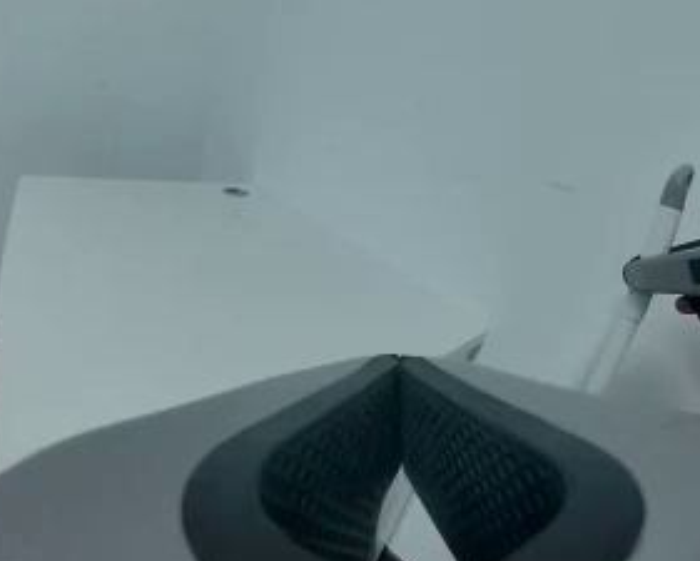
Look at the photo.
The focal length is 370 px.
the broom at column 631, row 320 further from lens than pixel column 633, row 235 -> No
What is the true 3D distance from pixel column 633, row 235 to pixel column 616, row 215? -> 0.035 m
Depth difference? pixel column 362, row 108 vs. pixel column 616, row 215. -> 0.306 m
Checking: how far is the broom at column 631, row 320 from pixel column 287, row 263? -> 0.538 m
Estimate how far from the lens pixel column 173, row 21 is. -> 1.076 m
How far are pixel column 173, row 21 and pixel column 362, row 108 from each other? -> 0.927 m
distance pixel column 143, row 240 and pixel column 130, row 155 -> 0.844 m
